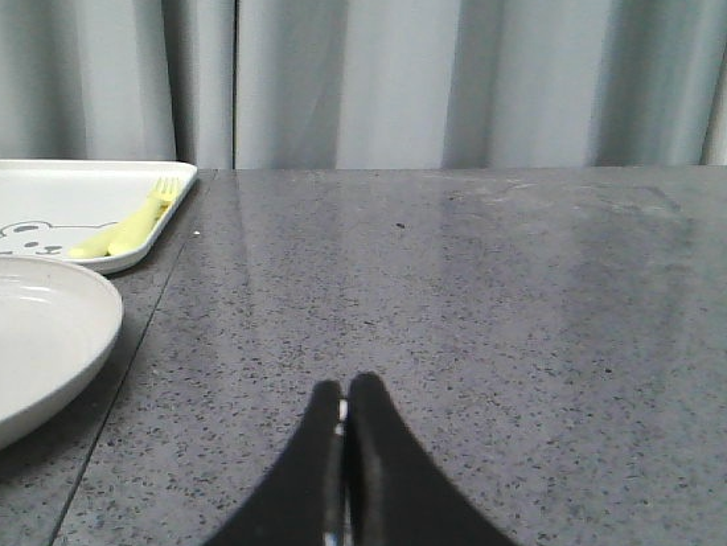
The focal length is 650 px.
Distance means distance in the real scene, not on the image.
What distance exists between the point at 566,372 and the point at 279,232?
26.1 centimetres

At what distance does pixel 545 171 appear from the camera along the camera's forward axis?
0.71 meters

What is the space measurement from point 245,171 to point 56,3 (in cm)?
25.1

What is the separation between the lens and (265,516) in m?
0.07

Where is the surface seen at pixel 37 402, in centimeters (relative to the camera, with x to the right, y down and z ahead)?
(-12.4, 4.9, 24.8)

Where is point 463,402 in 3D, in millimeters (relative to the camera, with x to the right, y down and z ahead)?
(46, 60, 306)

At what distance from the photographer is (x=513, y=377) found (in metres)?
0.33

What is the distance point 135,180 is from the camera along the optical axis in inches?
24.76

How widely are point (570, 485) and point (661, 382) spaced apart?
101mm

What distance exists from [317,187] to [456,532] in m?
0.58

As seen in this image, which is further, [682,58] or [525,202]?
[682,58]

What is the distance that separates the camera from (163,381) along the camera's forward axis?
1.036 ft

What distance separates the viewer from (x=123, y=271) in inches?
17.20

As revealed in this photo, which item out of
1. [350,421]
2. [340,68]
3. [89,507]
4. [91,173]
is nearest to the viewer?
[350,421]

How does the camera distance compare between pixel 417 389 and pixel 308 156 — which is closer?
pixel 417 389

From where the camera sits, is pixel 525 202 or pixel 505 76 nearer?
pixel 525 202

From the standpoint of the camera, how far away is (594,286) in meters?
0.43

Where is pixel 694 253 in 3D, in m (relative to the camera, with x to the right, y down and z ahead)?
(0.246, -0.015, 0.496)

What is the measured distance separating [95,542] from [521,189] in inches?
20.31

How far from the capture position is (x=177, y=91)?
0.68 m

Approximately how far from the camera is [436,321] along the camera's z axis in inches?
14.95

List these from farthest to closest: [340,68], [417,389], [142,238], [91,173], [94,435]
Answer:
1. [340,68]
2. [91,173]
3. [142,238]
4. [417,389]
5. [94,435]

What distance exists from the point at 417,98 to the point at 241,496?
0.54m
